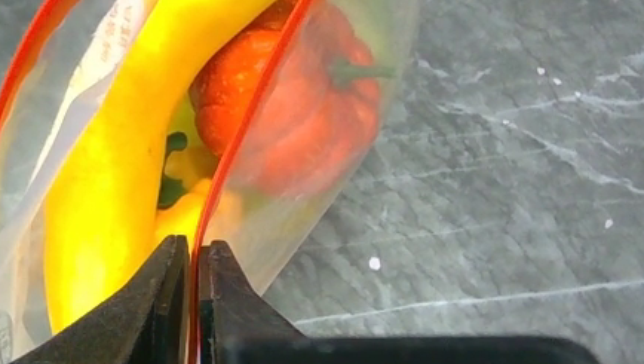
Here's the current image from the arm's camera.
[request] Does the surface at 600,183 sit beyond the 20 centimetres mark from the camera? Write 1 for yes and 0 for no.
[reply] 1
